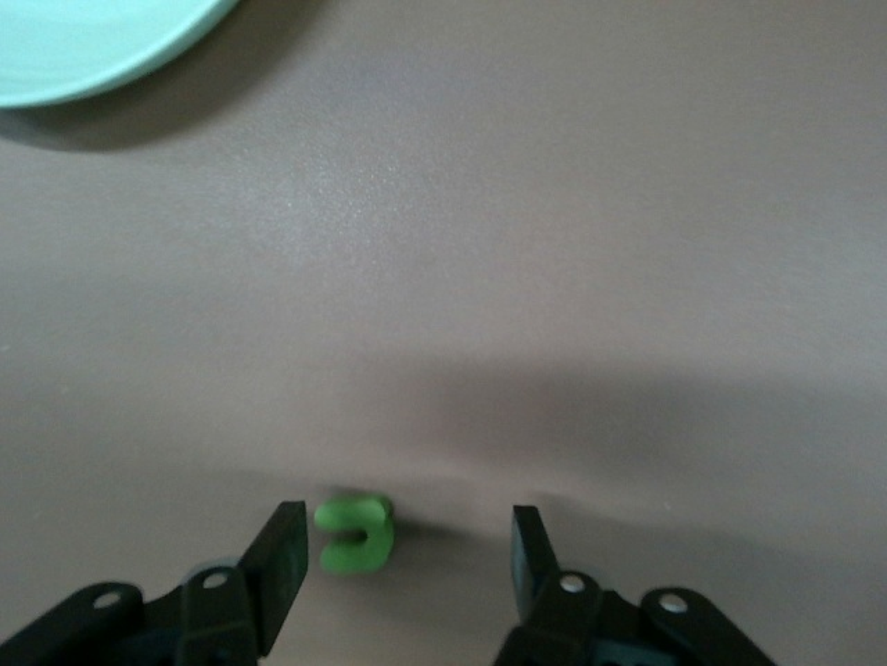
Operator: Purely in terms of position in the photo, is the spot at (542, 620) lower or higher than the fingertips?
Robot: lower
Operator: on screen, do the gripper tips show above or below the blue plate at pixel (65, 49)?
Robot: below
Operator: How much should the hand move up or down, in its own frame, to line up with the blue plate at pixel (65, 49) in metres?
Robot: up 0.153 m
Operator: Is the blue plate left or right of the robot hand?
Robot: left
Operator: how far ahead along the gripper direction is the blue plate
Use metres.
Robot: 0.033 m
